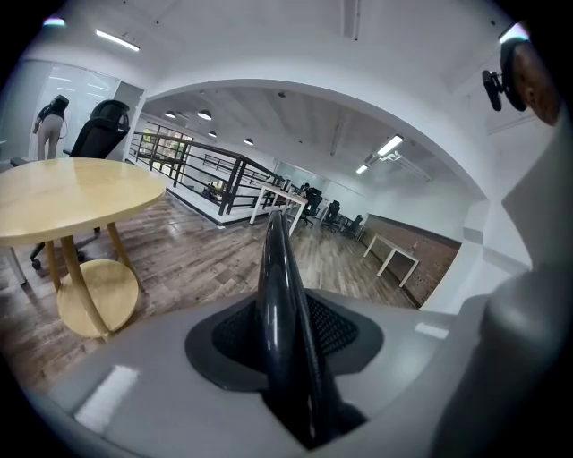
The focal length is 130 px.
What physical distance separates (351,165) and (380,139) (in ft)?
6.469

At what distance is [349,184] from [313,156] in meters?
1.992

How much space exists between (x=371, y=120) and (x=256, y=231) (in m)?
4.135

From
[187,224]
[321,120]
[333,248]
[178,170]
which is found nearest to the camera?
[187,224]

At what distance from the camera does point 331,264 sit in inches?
85.26

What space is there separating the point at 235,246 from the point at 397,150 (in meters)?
4.321

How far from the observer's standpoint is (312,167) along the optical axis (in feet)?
18.130

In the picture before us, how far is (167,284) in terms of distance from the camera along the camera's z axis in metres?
0.699

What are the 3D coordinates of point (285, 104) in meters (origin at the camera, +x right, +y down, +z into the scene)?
(0.088, -4.146, 3.657)

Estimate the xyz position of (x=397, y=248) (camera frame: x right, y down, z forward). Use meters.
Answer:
(2.569, 0.490, 2.461)

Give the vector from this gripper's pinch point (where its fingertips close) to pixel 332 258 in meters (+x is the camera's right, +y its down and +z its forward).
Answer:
(0.938, 0.550, 2.326)

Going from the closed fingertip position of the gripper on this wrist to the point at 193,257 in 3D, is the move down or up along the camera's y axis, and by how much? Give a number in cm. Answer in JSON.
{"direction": "down", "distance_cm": 21.9}

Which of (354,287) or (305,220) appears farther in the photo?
(305,220)

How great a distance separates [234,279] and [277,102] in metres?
5.384

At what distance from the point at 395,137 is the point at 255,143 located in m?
5.543

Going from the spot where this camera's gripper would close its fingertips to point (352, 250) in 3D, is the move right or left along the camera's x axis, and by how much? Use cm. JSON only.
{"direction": "right", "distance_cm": 203.6}

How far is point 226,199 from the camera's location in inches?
71.48

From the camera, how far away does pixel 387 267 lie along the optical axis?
315.0 cm

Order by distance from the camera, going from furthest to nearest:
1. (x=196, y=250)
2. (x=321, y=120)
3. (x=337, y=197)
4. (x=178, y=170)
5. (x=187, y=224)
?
(x=337, y=197) → (x=321, y=120) → (x=178, y=170) → (x=187, y=224) → (x=196, y=250)

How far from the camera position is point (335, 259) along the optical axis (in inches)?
95.07

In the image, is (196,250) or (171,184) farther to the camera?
(171,184)

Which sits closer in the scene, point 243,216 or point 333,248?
point 243,216

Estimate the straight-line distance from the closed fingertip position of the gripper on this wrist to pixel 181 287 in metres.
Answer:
1.002

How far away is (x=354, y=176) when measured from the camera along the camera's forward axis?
5228 millimetres

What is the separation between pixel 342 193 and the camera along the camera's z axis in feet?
17.742

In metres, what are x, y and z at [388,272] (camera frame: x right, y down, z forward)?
(2.852, 1.250, 3.013)

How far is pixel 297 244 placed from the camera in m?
2.367
